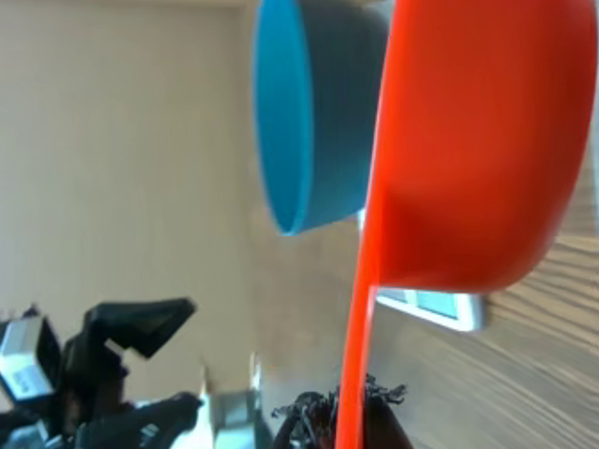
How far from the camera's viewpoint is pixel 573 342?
270 mm

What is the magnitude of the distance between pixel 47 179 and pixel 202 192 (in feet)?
0.894

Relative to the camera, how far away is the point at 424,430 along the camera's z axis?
1.468 ft

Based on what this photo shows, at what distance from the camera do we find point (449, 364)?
39.8 centimetres

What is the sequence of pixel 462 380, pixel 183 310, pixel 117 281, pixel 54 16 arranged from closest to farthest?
pixel 462 380, pixel 183 310, pixel 54 16, pixel 117 281

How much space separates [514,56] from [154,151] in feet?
3.542

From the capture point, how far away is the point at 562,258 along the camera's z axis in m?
0.273

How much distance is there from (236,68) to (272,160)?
0.712m

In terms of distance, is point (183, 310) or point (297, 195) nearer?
point (297, 195)

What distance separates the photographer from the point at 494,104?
0.089 metres

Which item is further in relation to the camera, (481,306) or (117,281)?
(117,281)

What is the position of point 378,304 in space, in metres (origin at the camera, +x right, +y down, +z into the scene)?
(0.073, 0.073, 0.525)

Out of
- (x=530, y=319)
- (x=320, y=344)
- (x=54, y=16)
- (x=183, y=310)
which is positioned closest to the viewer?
(x=530, y=319)

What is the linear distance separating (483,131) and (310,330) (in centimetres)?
71.2

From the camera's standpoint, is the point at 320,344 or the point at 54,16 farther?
the point at 54,16

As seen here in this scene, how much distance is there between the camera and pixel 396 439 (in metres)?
0.075

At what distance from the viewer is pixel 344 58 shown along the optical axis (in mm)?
320

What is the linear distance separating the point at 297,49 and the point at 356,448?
0.394m

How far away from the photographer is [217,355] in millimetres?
1210

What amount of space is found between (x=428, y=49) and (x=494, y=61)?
11 mm

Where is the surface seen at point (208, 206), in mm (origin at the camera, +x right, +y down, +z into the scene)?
(-174, -35, 1156)

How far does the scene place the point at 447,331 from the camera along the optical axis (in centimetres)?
39.5

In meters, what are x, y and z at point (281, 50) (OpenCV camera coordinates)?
(-0.012, -0.131, 0.437)
